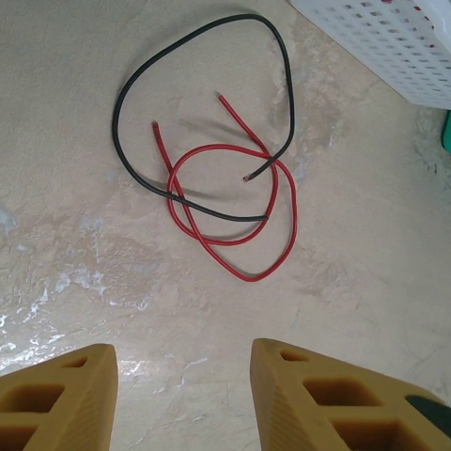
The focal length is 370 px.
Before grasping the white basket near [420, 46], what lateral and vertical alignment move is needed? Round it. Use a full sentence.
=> In its own frame, the gripper should go toward the white basket by 6 in right and 3 in up.
